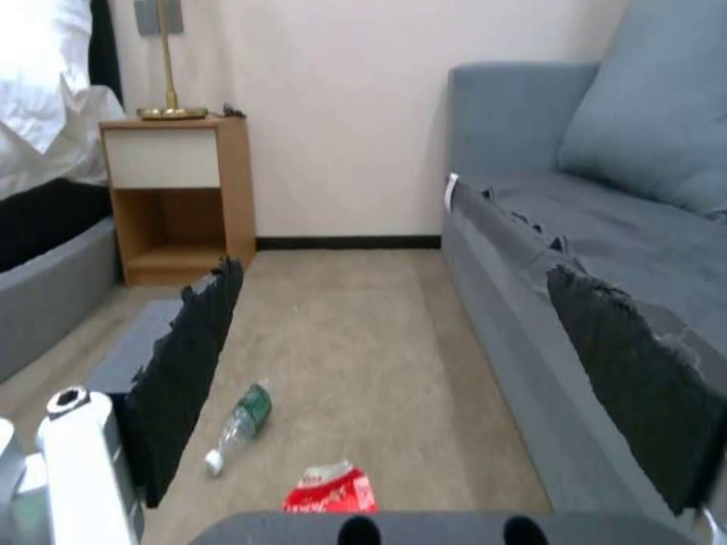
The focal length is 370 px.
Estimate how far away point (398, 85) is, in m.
1.483
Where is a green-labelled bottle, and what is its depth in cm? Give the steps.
Pixel: (241, 426)
Edges: (226, 422), (252, 440)
Size in pixels = √((252 − 226)² + (440 − 422)²) = 32 px
Real size ≈ 5.9 cm
Depth = focal length × real size ÷ size in pixels = 370 × 5.9 ÷ 32 = 68.2 cm
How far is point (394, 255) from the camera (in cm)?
156.9
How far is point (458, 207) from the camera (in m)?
1.138
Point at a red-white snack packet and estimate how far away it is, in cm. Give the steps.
Pixel: (331, 490)
Edges: (296, 486), (371, 486)
Size in pixels = 371 − 296 = 75 px
Real size ≈ 12.4 cm
Depth = focal length × real size ÷ size in pixels = 370 × 12.4 ÷ 75 = 61.2 cm
